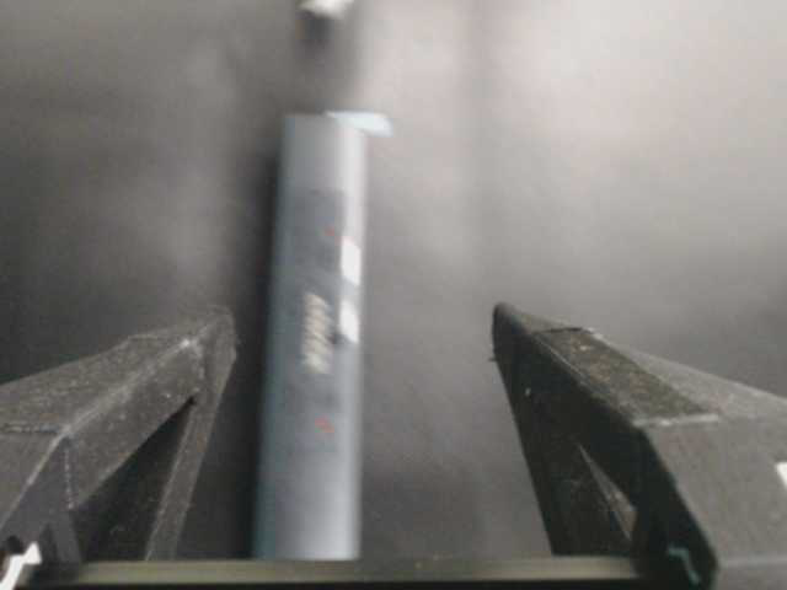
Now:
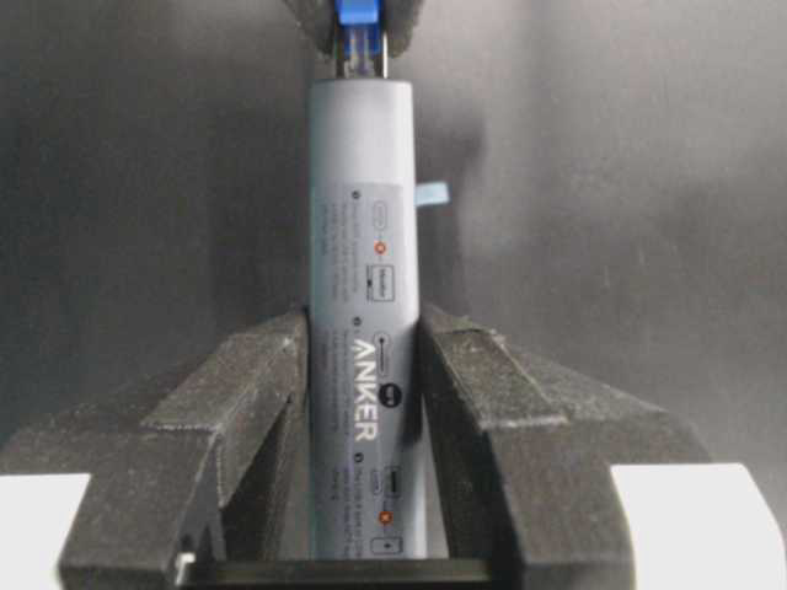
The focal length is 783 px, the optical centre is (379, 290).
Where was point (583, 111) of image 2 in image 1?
[518, 64]
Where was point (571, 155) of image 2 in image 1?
[506, 93]
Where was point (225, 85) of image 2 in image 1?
out of view
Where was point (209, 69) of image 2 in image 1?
out of view
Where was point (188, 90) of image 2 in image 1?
out of view
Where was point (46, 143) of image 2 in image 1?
out of view
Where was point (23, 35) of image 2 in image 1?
out of view
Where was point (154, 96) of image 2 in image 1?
out of view
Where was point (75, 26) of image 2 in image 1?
out of view
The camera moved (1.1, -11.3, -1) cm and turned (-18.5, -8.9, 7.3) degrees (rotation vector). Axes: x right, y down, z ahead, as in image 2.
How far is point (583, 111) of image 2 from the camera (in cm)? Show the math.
Match in image 1: (518, 64)
Lens distortion: small
Without the rotation = (518, 64) rotated by (18.5, 8.9, -7.3) degrees = (630, -298)
Parallax in y = -298 - 111 = -409 px
Pixels from centre = -298 - 290 = -588 px
Depth = (focal length · move down - pixels from centre · move ahead) / parallax = (783 · (-11.3) - (-588) · (-1)) / (-409) = (-8847.9 - 588) / (-409) = -9435.9 / (-409) = 23.1 cm
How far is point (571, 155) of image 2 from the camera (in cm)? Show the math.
Match in image 1: (506, 93)
Lens distortion: small
Without the rotation = (506, 93) rotated by (18.5, 8.9, -7.3) degrees = (617, -254)
Parallax in y = -254 - 155 = -409 px
Pixels from centre = -254 - 290 = -544 px
Depth = (focal length · move down - pixels from centre · move ahead) / parallax = (783 · (-11.3) - (-544) · (-1)) / (-409) = (-8847.9 - 544) / (-409) = -9391.9 / (-409) = 23.0 cm
